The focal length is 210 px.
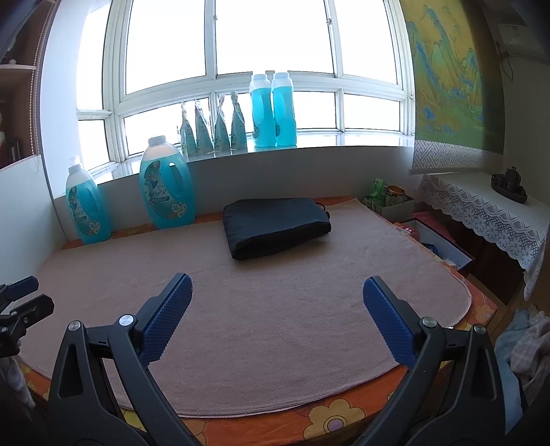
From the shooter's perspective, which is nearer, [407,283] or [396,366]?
[396,366]

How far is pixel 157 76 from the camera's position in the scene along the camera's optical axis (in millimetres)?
971

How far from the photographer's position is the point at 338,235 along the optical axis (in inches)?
21.33

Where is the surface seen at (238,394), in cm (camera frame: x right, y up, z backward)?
(-4.7, -22.9, -19.7)

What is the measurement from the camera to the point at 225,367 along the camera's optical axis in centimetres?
23.6

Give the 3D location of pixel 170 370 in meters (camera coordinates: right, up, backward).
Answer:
(-0.153, -0.224, -0.218)

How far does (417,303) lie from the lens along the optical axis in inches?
12.05

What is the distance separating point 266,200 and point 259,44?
1184 millimetres

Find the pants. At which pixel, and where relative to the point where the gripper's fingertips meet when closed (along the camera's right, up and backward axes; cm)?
[275,226], offset (-0.1, 1.6, -37.1)

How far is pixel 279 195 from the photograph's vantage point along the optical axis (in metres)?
0.74

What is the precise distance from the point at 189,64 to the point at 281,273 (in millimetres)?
1359

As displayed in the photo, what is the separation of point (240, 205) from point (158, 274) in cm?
32.5

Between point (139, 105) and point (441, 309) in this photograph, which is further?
point (139, 105)

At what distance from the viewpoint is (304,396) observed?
192 millimetres

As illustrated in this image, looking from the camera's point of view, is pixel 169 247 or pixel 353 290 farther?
pixel 169 247

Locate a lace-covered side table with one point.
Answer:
(481, 205)

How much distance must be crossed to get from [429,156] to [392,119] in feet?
3.39

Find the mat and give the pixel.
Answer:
(309, 284)

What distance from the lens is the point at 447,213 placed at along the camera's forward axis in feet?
2.38

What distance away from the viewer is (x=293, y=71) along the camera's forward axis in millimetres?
1205
